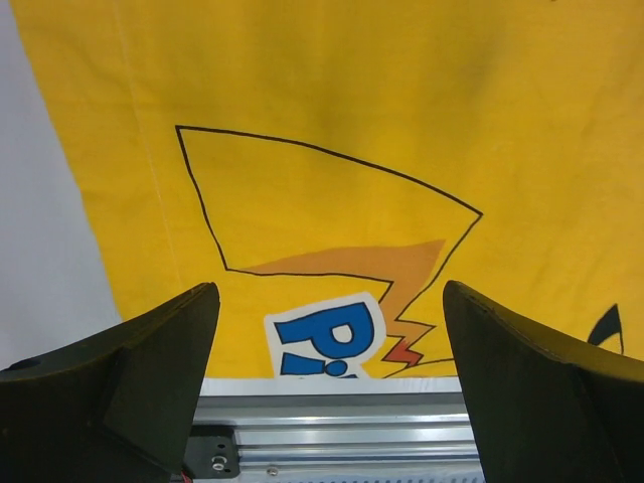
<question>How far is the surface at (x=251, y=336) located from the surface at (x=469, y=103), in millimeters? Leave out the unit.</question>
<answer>198</answer>
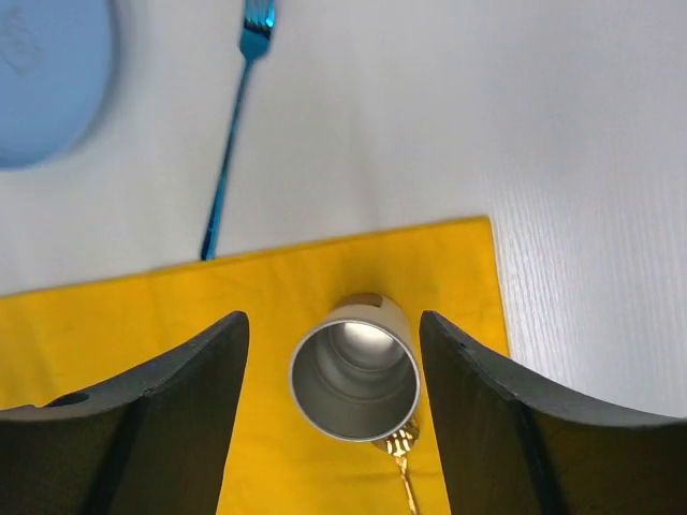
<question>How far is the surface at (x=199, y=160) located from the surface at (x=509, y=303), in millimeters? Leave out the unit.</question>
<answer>256</answer>
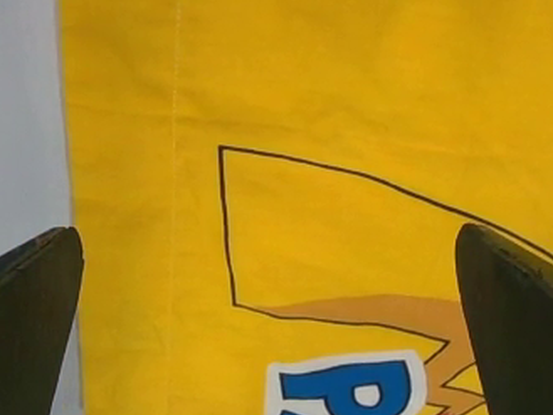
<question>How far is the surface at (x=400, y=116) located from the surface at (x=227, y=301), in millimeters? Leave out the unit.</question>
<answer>121</answer>
